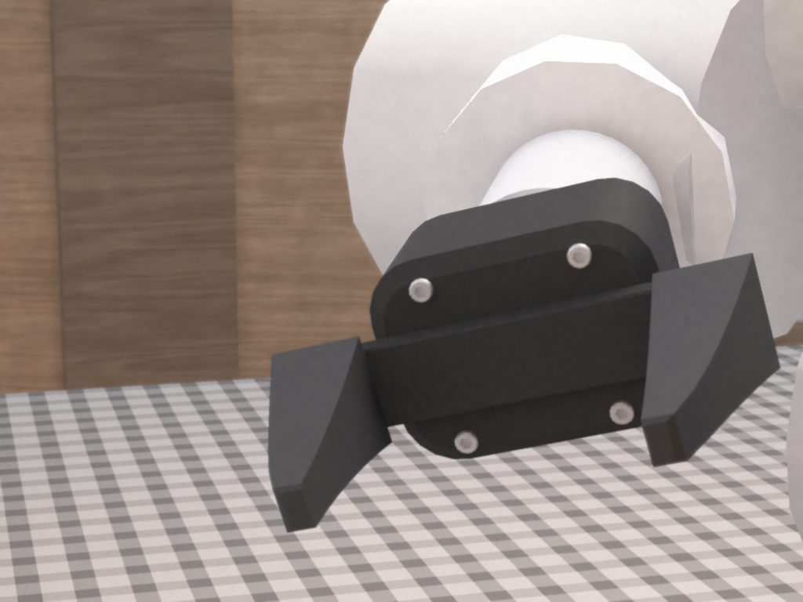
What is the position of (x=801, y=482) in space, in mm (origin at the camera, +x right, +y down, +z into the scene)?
(128, 58, 542)

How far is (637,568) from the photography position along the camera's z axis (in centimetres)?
88.5

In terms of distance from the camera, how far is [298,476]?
306 millimetres

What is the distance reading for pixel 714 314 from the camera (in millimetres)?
312

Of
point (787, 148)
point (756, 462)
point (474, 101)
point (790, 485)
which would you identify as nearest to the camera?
point (474, 101)

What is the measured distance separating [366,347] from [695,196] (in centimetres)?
12.4

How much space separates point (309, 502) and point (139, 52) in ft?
9.477

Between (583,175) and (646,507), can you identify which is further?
(646,507)

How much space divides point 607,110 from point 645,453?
0.689 meters

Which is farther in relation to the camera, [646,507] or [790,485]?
[646,507]

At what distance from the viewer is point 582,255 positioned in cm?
34.1

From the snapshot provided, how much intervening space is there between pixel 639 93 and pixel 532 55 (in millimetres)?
37

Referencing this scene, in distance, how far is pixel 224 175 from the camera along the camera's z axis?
3.196 meters

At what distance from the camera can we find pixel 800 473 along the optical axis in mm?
541

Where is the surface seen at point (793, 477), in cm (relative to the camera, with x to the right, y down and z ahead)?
(12.6, 5.7, 54.4)

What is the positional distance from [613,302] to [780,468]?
30.03 inches

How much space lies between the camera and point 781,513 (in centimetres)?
97.6

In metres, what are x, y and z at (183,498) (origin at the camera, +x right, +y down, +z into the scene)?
(-0.129, 0.118, 1.002)

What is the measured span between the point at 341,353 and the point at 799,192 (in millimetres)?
196

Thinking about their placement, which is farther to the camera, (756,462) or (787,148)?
(756,462)

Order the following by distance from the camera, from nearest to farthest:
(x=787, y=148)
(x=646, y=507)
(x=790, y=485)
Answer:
(x=787, y=148) < (x=790, y=485) < (x=646, y=507)

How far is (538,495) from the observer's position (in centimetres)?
101.1

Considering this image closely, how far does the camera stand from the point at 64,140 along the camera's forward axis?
310.5 centimetres
